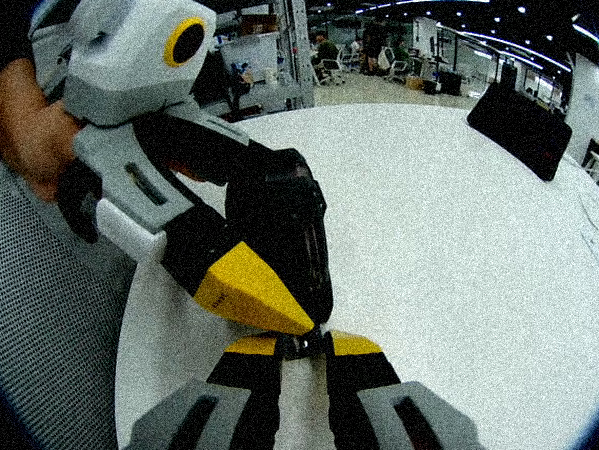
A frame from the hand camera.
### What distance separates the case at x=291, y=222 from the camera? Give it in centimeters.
9.1 cm

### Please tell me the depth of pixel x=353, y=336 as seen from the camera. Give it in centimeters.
9.3 cm

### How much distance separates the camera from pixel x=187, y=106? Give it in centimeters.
12.2 cm

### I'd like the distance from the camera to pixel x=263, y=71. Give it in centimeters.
85.0 cm

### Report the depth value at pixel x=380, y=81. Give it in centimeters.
372.4 cm

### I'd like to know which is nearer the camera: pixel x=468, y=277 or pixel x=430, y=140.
pixel x=468, y=277

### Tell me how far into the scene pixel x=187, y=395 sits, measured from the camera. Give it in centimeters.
4.7 cm

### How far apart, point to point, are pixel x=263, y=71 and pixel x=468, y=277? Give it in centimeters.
108.0 cm

